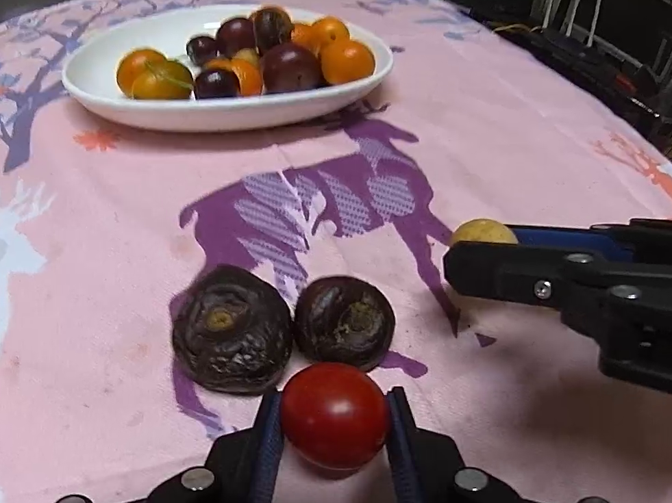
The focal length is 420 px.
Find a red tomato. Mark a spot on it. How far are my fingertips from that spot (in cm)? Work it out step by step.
Where the fingertips would meet: at (331, 406), depth ~ 13.1 cm
Red tomato: at (336, 419), depth ~ 10.1 cm
Forward = object depth - fingertip depth = 10.1 - 13.1 = -3.0 cm
Right of the fingertips ~ 0.1 cm
Down from the fingertips ~ -0.5 cm
Straight-line distance = sqrt(forward**2 + right**2 + down**2) = sqrt((-3.0)**2 + 0.1**2 + (-0.5)**2) = 3.0 cm
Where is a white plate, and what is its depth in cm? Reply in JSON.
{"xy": [89, 70], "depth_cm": 25.3}
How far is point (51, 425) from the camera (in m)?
0.121
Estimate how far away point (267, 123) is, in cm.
22.7
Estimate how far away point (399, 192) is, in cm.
22.1
